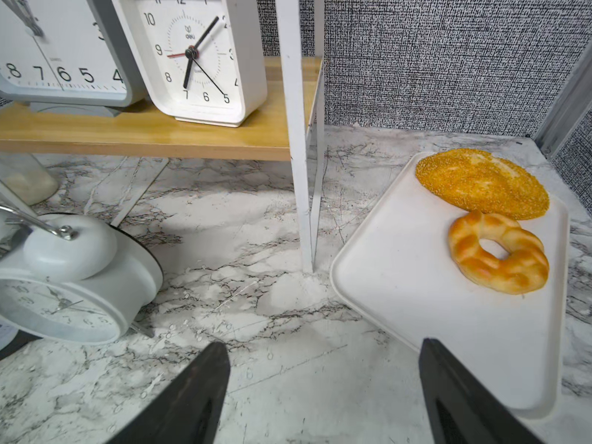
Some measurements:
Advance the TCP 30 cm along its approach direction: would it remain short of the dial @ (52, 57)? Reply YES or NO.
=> NO
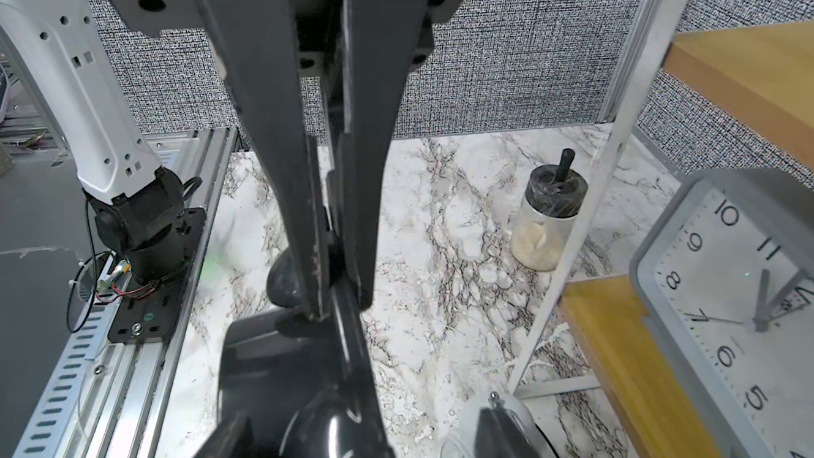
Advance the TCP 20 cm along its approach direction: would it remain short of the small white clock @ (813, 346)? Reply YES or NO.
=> NO
